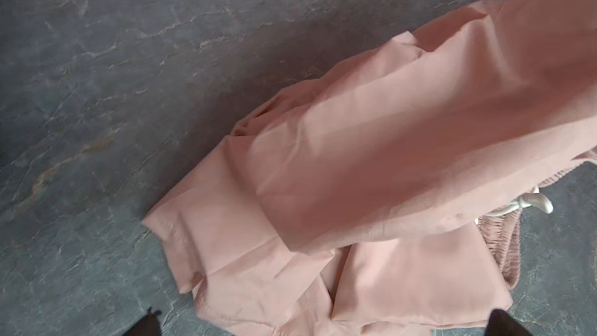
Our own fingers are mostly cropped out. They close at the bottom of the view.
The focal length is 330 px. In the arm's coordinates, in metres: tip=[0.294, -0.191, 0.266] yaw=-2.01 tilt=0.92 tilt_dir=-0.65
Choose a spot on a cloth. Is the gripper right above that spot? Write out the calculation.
Cloth: pixel (325, 248)
Going straight down, the gripper lands at: (254, 314)
Gap right in the image ≈ 0.033 m
Gap up in the image ≈ 0.038 m
Image right, in the arm's axes = (cos(yaw), sin(yaw)) = (cos(-2.01), sin(-2.01)) = (-0.425, -0.905)
Image up, in the arm's axes = (-sin(yaw), cos(yaw)) = (0.905, -0.425)
Move = gap right × image right + gap up × image up = 0.033 × (-0.425, -0.905) + 0.038 × (0.905, -0.425) = (0.020, -0.046) m
New position = tip + move = (0.294, -0.191) + (0.020, -0.046) = (0.314, -0.237) m
Distance to move = √(0.020² + (-0.046)²) = 0.050 m
Lined up (within 0.02 m)? 0.050 ≥ 0.02, so no
